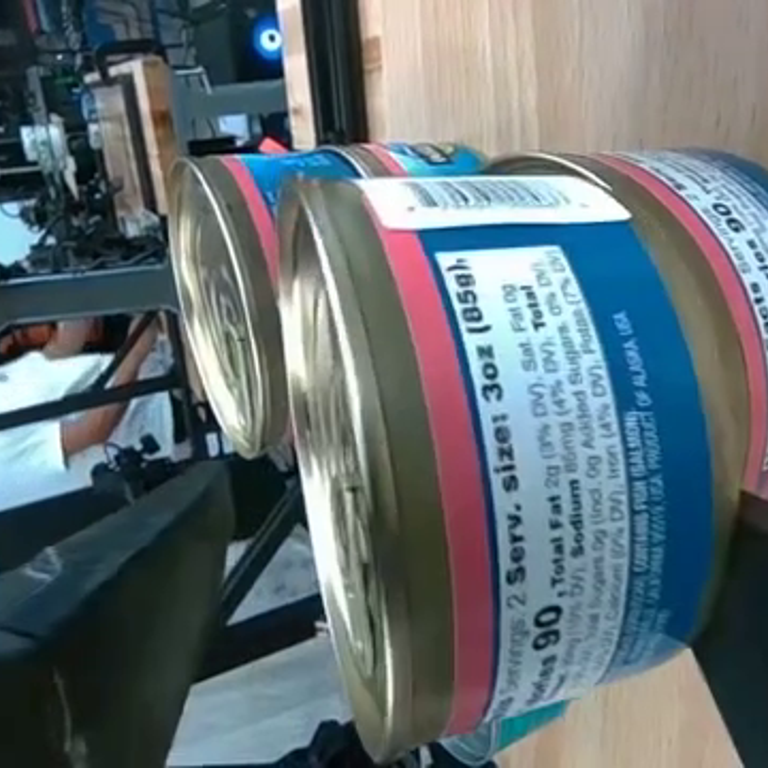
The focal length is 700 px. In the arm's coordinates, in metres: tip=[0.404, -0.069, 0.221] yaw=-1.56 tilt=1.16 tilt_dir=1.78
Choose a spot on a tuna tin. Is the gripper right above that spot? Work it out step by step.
Tuna tin: at (515, 374)
Spot straight below the gripper: (451, 498)
Offset right in the picture ≈ 0.017 m
Offset up in the picture ≈ 0.033 m
Picture right, in the arm's axes = (cos(yaw), sin(yaw)) = (cos(-1.56), sin(-1.56)) = (0.011, -1.000)
Picture up, in the arm's axes = (-sin(yaw), cos(yaw)) = (1.000, 0.011)
Move = offset right · picture right + offset up · picture up = 0.017 · (0.011, -1.000) + 0.033 · (1.000, 0.011) = (0.033, -0.017) m
Goal = tip + move = (0.404, -0.069) + (0.033, -0.017) = (0.437, -0.086) m
Length of the move = √(0.033² + (-0.017)²) = 0.037 m
Lined up (within 0.02 m)? 0.037 ≥ 0.02, so no
